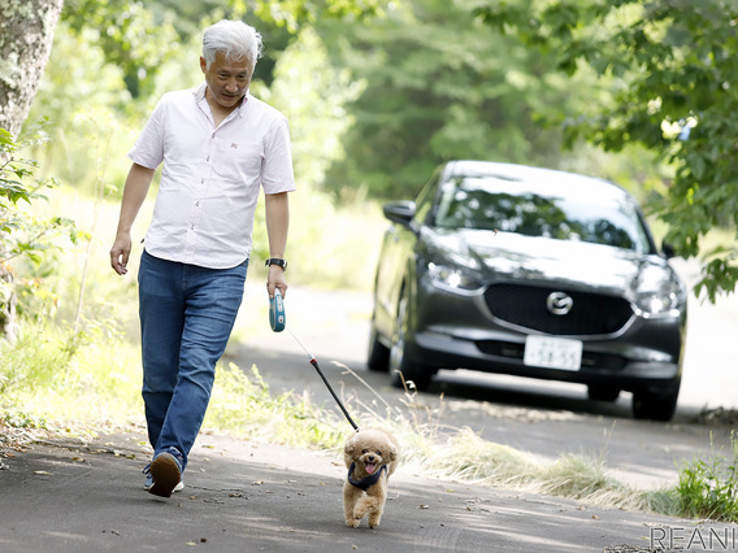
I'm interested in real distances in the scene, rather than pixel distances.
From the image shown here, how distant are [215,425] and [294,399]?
177 cm

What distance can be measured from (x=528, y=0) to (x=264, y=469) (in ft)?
201

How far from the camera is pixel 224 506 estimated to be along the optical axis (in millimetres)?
11004

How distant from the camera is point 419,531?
10.9 metres

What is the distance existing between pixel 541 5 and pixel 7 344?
5991 centimetres

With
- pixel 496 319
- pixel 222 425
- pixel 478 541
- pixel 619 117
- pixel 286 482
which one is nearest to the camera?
pixel 478 541

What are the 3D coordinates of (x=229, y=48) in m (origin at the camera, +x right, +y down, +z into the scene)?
(-0.56, -0.91, 10.62)

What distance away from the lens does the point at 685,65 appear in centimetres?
2091

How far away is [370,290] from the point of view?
4328 cm

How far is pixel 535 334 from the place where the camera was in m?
18.9

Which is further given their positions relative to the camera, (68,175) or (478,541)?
(68,175)

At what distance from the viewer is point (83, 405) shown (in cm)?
1471

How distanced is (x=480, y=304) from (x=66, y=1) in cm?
773

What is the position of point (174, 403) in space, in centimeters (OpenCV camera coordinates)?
(-78, 51, 1077)

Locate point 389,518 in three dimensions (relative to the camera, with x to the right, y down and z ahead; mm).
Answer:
(86, 1030, 11343)

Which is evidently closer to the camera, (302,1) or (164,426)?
(164,426)

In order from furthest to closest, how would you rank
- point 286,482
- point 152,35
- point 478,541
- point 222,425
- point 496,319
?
point 152,35 > point 496,319 > point 222,425 > point 286,482 > point 478,541

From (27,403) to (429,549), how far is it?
430 cm

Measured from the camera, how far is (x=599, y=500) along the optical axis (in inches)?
520

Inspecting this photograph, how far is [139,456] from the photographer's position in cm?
1298

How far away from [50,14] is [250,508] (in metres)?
5.12

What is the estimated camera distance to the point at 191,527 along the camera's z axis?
10005 millimetres
